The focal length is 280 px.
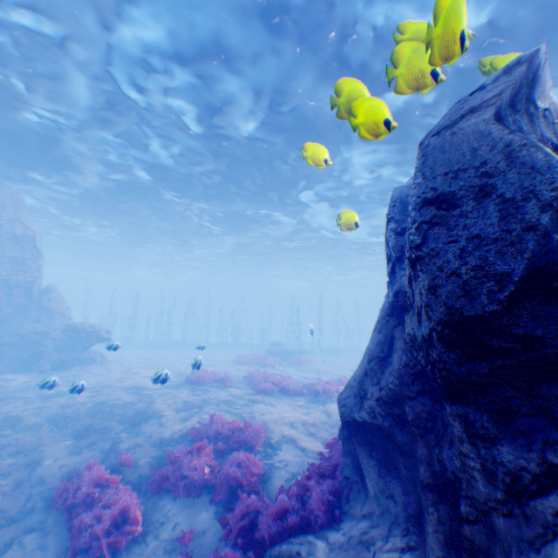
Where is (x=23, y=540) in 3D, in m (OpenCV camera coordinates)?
(-5.33, 5.46, 5.82)

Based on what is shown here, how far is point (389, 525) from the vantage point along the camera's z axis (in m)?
3.87

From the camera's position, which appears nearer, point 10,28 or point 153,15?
point 153,15

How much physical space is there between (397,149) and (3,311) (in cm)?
2644

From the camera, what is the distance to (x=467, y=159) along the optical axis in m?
2.82

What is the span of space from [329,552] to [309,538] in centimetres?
48

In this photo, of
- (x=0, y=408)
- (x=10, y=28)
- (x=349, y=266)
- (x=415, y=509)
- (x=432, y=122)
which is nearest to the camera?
(x=415, y=509)

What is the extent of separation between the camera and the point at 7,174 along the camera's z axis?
18.8m

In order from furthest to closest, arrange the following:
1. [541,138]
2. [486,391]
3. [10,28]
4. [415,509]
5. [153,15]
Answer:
[10,28], [153,15], [415,509], [541,138], [486,391]

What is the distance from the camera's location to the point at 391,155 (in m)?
15.2

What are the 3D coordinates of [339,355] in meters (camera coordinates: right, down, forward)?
(7.51, 9.45, 34.56)

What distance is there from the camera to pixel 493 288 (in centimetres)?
229

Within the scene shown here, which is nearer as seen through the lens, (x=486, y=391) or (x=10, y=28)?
(x=486, y=391)

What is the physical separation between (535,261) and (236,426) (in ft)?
29.5

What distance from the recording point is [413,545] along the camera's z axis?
3.35 meters

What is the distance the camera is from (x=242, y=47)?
376 inches

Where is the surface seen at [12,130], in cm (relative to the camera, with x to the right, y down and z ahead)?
(-1362, -760, 1427)

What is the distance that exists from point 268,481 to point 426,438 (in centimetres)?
481

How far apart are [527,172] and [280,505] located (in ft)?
20.2

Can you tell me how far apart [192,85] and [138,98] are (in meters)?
2.65

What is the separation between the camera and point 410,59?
10.8 feet

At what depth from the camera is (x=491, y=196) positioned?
8.38 feet

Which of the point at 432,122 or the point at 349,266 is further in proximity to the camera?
the point at 349,266
